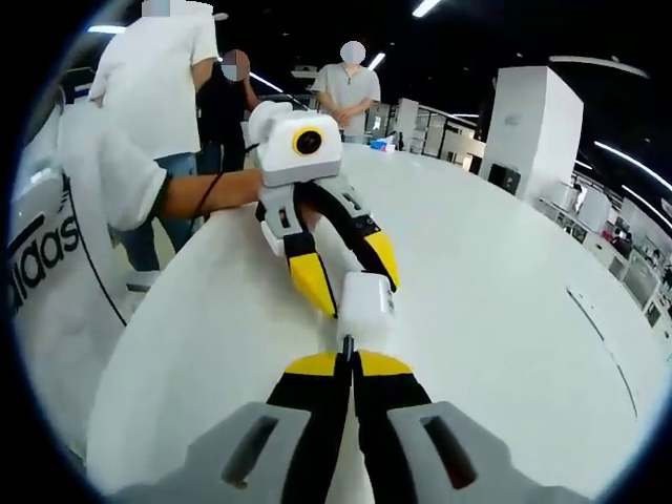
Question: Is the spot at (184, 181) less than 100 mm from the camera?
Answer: no

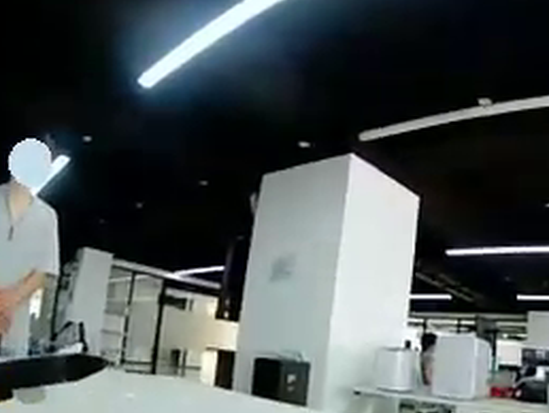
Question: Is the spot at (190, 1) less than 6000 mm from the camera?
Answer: yes

